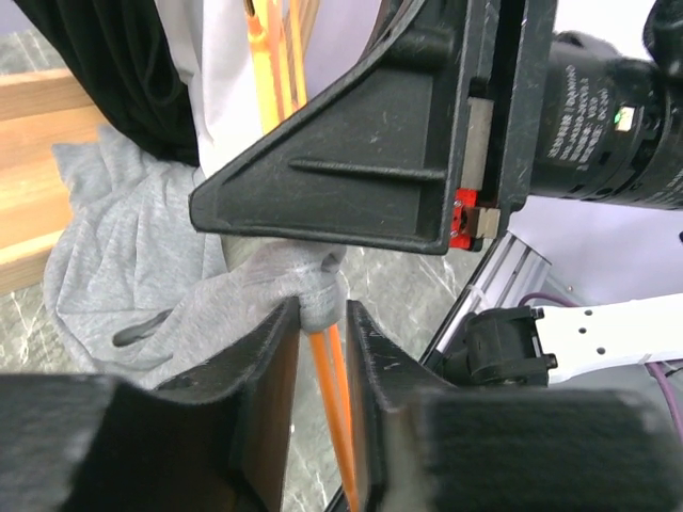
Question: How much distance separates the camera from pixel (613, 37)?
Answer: 459 millimetres

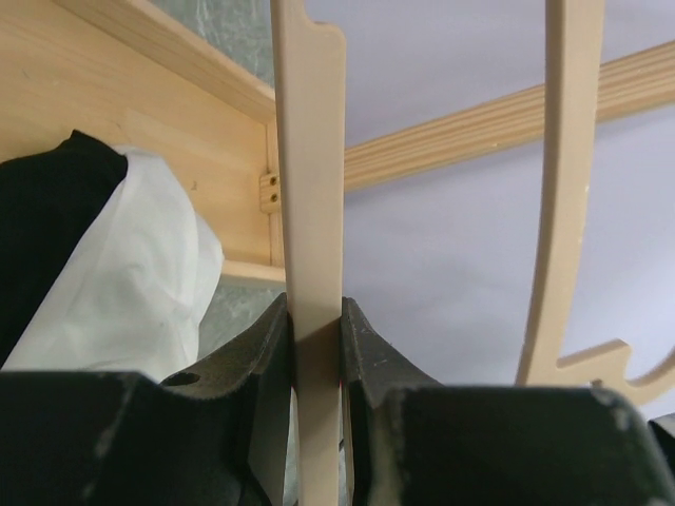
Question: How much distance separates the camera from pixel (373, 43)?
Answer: 582 millimetres

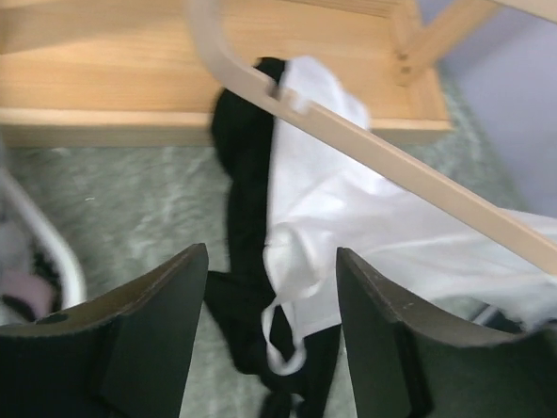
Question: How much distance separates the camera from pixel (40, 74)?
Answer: 381 millimetres

